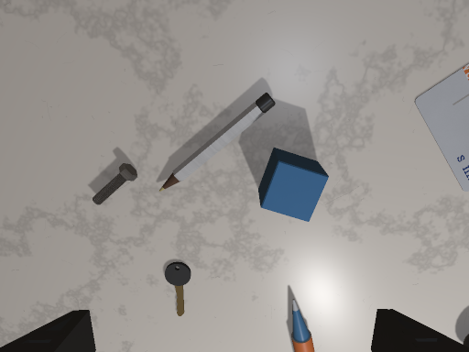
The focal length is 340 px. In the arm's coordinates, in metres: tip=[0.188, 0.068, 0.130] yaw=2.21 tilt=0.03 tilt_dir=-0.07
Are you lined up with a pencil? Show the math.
Pencil: pixel (220, 139)
Going straight down, the gripper lands at: (237, 169)
Error right in the image: about -0.012 m
Error up in the image: about 0.025 m
Image right, in the arm's axes = (cos(yaw), sin(yaw)) = (cos(2.21), sin(2.21)) = (-0.597, 0.803)
Image up, in the arm's axes = (-sin(yaw), cos(yaw)) = (-0.803, -0.597)
Move = error right * image right + error up * image up = -0.012 * (-0.597, 0.803) + 0.025 * (-0.803, -0.597) = (-0.013, -0.025) m
Goal = tip + move = (0.188, 0.068) + (-0.013, -0.025) = (0.175, 0.043) m
Distance to move = sqrt((-0.013)^2 + (-0.025)^2) = 0.028 m
Lined up (within 0.02 m)? 0.028 >= 0.02, so no
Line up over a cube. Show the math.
Cube: pixel (291, 184)
Going straight down, the gripper lands at: (237, 169)
Error right in the image: about 0.036 m
Error up in the image: about 0.001 m
Image right, in the arm's axes = (cos(yaw), sin(yaw)) = (cos(2.21), sin(2.21)) = (-0.597, 0.803)
Image up, in the arm's axes = (-sin(yaw), cos(yaw)) = (-0.803, -0.597)
Move = error right * image right + error up * image up = 0.036 * (-0.597, 0.803) + 0.001 * (-0.803, -0.597) = (-0.022, 0.028) m
Goal = tip + move = (0.188, 0.068) + (-0.022, 0.028) = (0.166, 0.096) m
Distance to move = sqrt((-0.022)^2 + 0.028^2) = 0.036 m
Lined up before moving (within 0.02 m)? 0.036 >= 0.02, so no
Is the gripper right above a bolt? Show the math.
Bolt: pixel (115, 182)
Going straight down, the gripper lands at: (237, 169)
Error right in the image: about -0.090 m
Error up in the image: about -0.008 m
Image right, in the arm's axes = (cos(yaw), sin(yaw)) = (cos(2.21), sin(2.21)) = (-0.597, 0.803)
Image up, in the arm's axes = (-sin(yaw), cos(yaw)) = (-0.803, -0.597)
Move = error right * image right + error up * image up = -0.090 * (-0.597, 0.803) + (-0.008) * (-0.803, -0.597) = (0.060, -0.067) m
Goal = tip + move = (0.188, 0.068) + (0.060, -0.067) = (0.248, 0.001) m
Distance to move = sqrt(0.060^2 + (-0.067)^2) = 0.090 m
Lined up (within 0.02 m)? 0.090 >= 0.02, so no
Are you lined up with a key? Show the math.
Key: pixel (179, 281)
Going straight down, the gripper lands at: (237, 169)
Error right in the image: about -0.049 m
Error up in the image: about -0.099 m
Image right, in the arm's axes = (cos(yaw), sin(yaw)) = (cos(2.21), sin(2.21)) = (-0.597, 0.803)
Image up, in the arm's axes = (-sin(yaw), cos(yaw)) = (-0.803, -0.597)
Move = error right * image right + error up * image up = -0.049 * (-0.597, 0.803) + (-0.099) * (-0.803, -0.597) = (0.109, 0.020) m
Goal = tip + move = (0.188, 0.068) + (0.109, 0.020) = (0.297, 0.088) m
Distance to move = sqrt(0.109^2 + 0.020^2) = 0.111 m
Lined up (within 0.02 m)? 0.111 >= 0.02, so no
